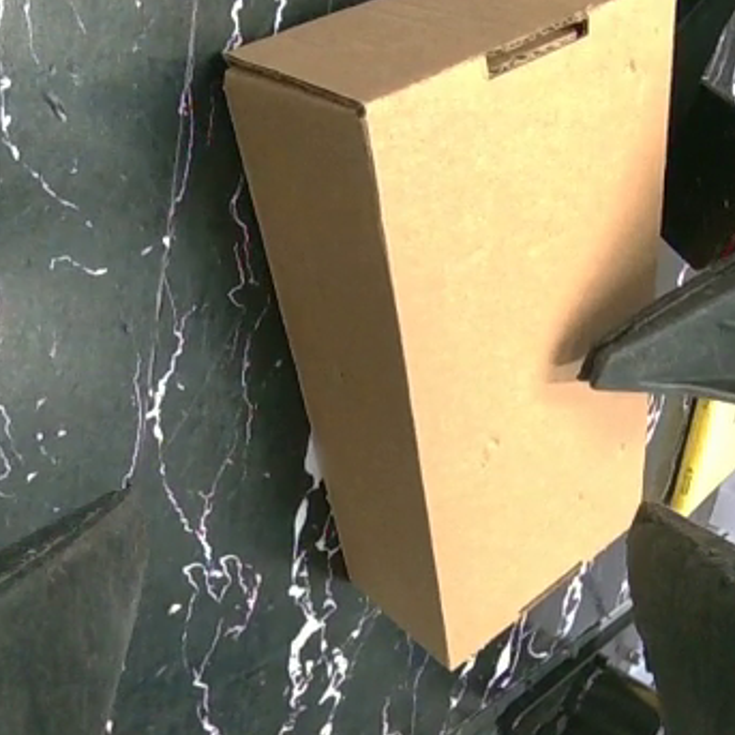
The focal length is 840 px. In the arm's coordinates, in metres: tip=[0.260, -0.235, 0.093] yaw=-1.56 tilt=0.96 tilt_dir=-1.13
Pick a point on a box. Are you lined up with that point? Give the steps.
Box: pixel (453, 138)
Going straight down, the gripper lands at: (115, 390)
Error right in the picture: about 0.052 m
Error up in the picture: about 0.054 m
Picture right, in the arm's axes = (cos(yaw), sin(yaw)) = (cos(-1.56), sin(-1.56)) = (0.011, -1.000)
Picture up, in the arm's axes = (-sin(yaw), cos(yaw)) = (1.000, 0.011)
Move = error right * picture right + error up * picture up = 0.052 * (0.011, -1.000) + 0.054 * (1.000, 0.011) = (0.055, -0.051) m
New position = tip + move = (0.260, -0.235) + (0.055, -0.051) = (0.315, -0.286) m
Length of the move = sqrt(0.055^2 + (-0.051)^2) = 0.075 m
Lined up (within 0.02 m)? 0.075 >= 0.02, so no
